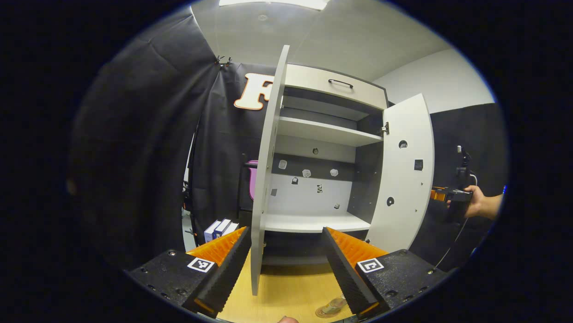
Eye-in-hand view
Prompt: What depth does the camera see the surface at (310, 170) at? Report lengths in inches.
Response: Roughly 30.2 in.

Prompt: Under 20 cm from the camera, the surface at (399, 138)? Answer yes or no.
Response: No.

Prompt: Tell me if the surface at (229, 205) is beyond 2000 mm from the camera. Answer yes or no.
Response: No.

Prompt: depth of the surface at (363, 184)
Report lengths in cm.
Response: 65.9 cm.

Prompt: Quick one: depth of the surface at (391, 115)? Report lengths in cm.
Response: It's 48.1 cm away.

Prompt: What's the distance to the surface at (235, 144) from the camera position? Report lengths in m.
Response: Approximately 0.783 m.

